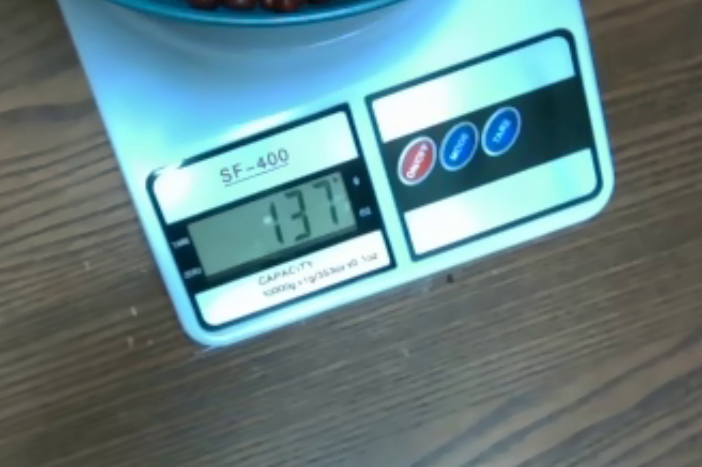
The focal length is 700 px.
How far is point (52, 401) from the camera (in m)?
0.251
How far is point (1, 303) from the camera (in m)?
0.245
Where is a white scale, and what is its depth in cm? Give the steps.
Position in the image: (356, 151)
Edge pixels: (122, 169), (586, 42)
Apparent span = √((586 − 122)² + (169 − 42)²) = 481 px
Physical span ≈ 15.2 cm
Distance from the camera = focal length × physical span / apparent span = 700 × 15.2 / 481 = 22.1 cm
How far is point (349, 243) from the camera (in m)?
0.230
